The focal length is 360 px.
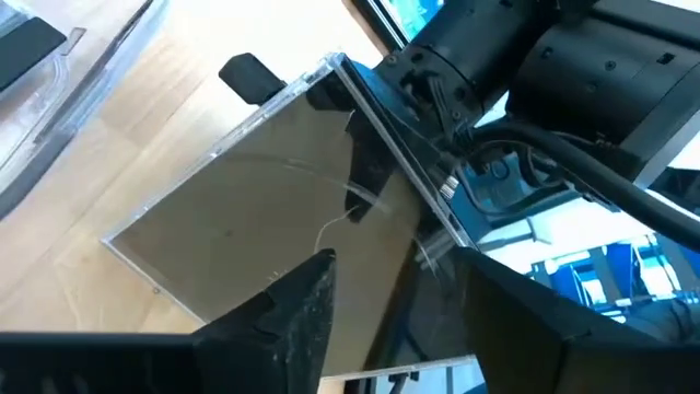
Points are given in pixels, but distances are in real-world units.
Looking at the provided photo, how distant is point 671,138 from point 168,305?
0.720 feet

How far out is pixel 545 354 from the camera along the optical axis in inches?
2.40

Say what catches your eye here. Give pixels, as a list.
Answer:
- transparent case (273, 208)

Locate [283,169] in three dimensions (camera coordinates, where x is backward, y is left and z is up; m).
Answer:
(-0.124, 0.024, 0.011)

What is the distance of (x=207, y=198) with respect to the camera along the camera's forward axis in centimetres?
13.5

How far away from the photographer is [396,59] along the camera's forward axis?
7.02 inches

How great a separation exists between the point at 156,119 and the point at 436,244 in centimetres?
17.3

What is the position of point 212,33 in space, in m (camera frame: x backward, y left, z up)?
(-0.266, 0.106, 0.127)

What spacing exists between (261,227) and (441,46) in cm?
11.7

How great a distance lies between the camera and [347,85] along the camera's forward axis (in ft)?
0.34

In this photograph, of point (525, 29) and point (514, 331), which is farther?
point (525, 29)

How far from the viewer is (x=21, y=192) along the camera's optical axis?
141 mm

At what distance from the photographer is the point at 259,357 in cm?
5.0

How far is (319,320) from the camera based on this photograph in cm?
8.3

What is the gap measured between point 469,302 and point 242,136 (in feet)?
0.29

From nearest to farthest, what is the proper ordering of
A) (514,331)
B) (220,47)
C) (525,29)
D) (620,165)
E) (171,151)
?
(514,331) → (620,165) → (525,29) → (171,151) → (220,47)

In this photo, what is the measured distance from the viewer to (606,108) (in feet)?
0.44

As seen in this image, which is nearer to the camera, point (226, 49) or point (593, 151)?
point (593, 151)
